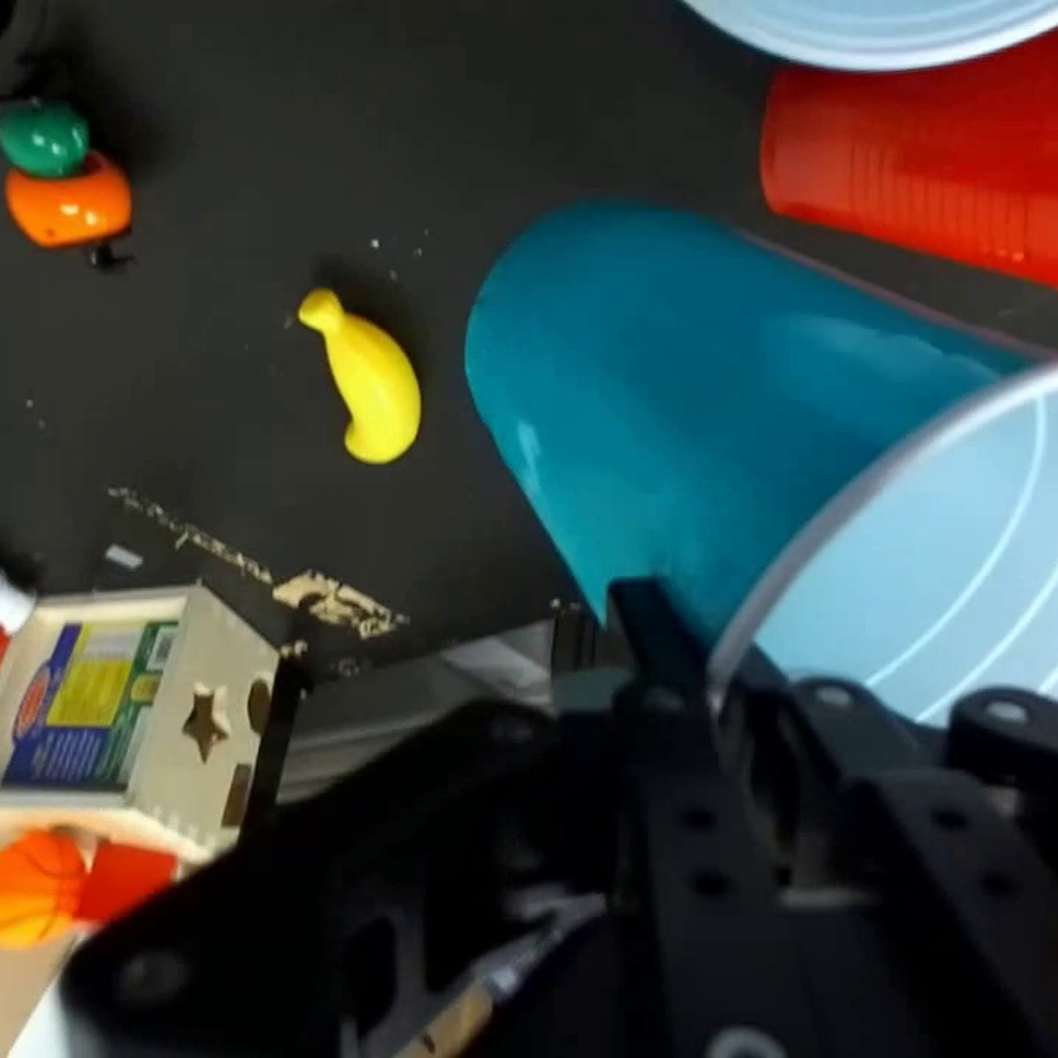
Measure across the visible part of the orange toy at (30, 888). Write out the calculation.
Physical size ≈ 6.5 cm
Edges: (9, 845), (55, 938)
Size in the image = √((55 - 9)² + (938 - 845)²) = 104 px
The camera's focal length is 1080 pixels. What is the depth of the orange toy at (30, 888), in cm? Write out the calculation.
Distance from the camera = focal length × physical size / size in the image = 1080 × 6.5 / 104 = 67.5 cm
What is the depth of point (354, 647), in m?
0.732
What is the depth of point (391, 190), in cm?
37.7
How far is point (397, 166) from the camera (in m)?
0.368
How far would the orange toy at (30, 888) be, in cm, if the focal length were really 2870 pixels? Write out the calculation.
Distance from the camera = focal length × physical size / size in the image = 2870 × 6.5 / 104 = 179.4 cm
